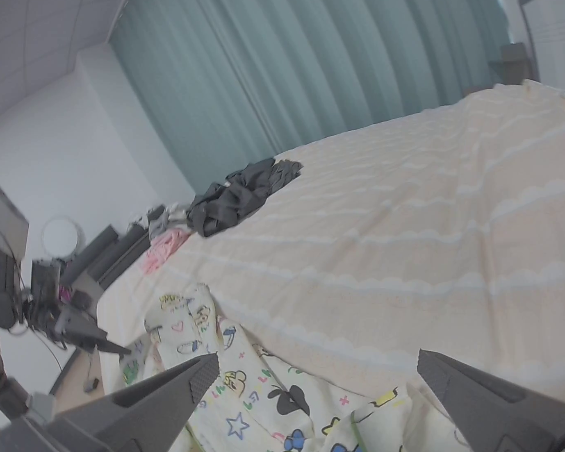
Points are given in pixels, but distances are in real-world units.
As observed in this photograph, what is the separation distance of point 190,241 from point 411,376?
0.80 meters

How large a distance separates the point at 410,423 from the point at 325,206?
38.9 centimetres

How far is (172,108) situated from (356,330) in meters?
2.69

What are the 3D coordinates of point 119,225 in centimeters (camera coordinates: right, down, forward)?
(-201.3, -5.2, 232.4)

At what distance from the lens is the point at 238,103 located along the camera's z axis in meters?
1.67

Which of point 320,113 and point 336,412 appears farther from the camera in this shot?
point 320,113

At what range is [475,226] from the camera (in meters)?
0.17

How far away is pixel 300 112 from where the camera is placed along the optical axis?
4.784 ft

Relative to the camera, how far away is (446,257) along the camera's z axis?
0.17m

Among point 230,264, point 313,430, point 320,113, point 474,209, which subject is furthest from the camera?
point 320,113

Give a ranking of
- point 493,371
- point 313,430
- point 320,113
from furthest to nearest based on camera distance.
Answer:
point 320,113, point 313,430, point 493,371

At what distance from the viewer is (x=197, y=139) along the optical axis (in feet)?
7.19

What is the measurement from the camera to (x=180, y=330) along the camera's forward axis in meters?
0.29

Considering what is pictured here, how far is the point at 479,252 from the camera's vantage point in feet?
0.49

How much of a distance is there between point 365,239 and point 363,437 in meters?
0.23

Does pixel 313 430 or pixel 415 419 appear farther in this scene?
pixel 313 430

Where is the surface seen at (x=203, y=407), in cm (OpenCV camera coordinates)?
(-8.7, 17.8, 16.5)

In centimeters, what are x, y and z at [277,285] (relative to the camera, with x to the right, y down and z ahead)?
(-0.8, 8.5, 30.1)

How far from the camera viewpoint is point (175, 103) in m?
2.02

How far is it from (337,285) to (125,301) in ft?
2.58

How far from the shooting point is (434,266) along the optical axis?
0.583 ft

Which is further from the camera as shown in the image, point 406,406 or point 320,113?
point 320,113

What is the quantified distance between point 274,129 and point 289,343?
5.594 feet
